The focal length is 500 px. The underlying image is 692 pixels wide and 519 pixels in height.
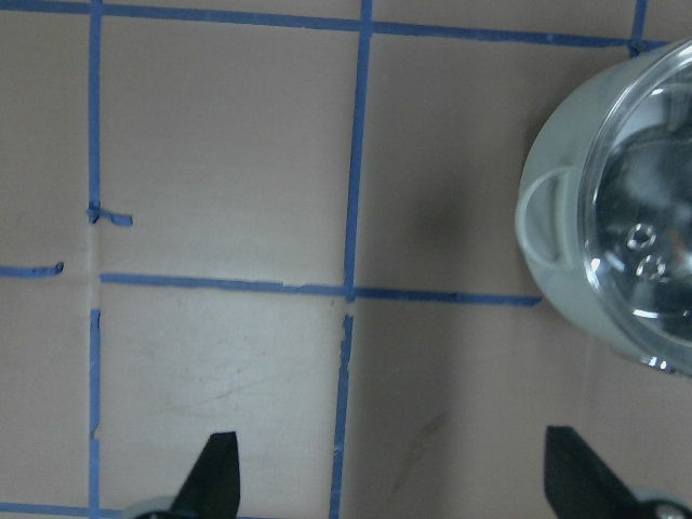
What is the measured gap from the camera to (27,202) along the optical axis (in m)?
0.459

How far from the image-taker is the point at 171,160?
456 mm

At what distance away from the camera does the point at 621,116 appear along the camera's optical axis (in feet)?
1.096

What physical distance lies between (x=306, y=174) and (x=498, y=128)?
0.593 ft

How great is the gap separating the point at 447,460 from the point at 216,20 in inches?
18.34

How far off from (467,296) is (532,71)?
8.39 inches

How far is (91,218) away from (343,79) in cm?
26.4

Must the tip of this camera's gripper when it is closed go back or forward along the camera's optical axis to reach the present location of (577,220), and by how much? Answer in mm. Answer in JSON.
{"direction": "forward", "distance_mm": 183}

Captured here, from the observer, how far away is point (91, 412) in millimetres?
484

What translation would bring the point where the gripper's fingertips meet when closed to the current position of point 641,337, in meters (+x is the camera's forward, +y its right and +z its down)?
(0.189, 0.192, -0.003)

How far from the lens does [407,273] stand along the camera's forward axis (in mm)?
472

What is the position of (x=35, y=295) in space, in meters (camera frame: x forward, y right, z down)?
(0.470, -0.297, 0.035)

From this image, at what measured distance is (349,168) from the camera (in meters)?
0.459

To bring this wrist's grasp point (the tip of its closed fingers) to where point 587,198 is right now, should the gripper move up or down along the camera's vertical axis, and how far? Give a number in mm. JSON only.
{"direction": "up", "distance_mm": 99}

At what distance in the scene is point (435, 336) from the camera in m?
0.479

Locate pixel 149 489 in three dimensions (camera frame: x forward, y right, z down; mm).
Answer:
(494, -199, 229)

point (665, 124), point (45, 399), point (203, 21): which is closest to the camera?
point (665, 124)

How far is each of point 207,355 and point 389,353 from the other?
0.175 m

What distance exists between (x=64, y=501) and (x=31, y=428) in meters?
0.080

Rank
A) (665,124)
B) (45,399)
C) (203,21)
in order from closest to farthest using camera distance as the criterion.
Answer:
(665,124) → (203,21) → (45,399)

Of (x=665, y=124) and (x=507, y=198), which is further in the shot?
(x=507, y=198)

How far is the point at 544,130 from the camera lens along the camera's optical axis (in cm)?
42.1

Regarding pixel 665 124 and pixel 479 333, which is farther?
pixel 479 333

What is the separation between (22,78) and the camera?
1.463ft

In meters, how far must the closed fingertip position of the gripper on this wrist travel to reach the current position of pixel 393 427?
0.347

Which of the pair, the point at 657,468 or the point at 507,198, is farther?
the point at 657,468

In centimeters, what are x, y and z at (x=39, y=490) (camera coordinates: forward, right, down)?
(49.3, -30.9, 23.0)
